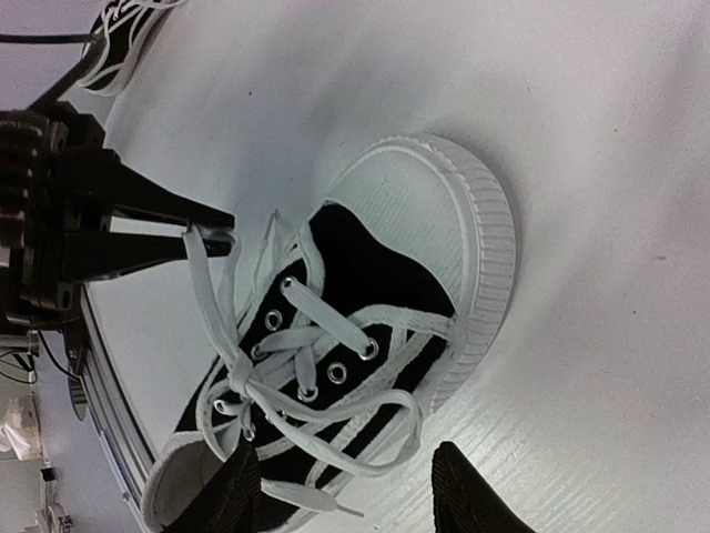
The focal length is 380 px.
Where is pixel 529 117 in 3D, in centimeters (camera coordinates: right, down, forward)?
(8.3, -6.8, 15.2)

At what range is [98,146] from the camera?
0.547ft

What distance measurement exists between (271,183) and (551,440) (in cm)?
21.4

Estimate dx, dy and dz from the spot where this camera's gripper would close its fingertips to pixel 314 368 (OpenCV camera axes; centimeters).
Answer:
(-1.5, -1.2, 5.1)

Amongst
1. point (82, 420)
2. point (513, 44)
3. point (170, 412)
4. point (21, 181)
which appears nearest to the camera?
point (21, 181)

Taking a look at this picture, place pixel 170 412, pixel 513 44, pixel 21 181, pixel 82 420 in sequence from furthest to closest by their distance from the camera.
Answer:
pixel 82 420 > pixel 170 412 > pixel 513 44 > pixel 21 181

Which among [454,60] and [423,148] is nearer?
[423,148]

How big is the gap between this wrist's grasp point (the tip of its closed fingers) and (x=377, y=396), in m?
0.04

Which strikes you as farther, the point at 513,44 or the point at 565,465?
the point at 513,44

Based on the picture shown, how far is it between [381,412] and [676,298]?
0.13 meters

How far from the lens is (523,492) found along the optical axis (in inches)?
5.43

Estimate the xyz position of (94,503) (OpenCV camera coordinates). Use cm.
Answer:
(-37.7, 35.3, 41.0)

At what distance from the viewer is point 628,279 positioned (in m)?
0.12

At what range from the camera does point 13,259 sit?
4.66 inches

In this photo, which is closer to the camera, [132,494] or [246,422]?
[246,422]

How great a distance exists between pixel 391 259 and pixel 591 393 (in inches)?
3.96

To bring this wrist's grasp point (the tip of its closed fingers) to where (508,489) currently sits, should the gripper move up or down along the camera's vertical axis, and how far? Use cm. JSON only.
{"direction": "down", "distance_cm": 4.8}

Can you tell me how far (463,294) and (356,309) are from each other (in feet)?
0.14

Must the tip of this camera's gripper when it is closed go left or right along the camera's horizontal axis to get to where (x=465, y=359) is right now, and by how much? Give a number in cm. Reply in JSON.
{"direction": "right", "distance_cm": 4.3}

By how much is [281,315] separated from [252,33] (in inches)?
10.14

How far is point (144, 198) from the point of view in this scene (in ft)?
0.49

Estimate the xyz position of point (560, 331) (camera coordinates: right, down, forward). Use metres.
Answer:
(0.088, 0.026, 0.139)

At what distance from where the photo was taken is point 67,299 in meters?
0.14

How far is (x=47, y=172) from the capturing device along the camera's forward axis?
5.00 inches

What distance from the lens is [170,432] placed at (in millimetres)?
295

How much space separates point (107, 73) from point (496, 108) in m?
0.48

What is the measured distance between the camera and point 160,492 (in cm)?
16.4
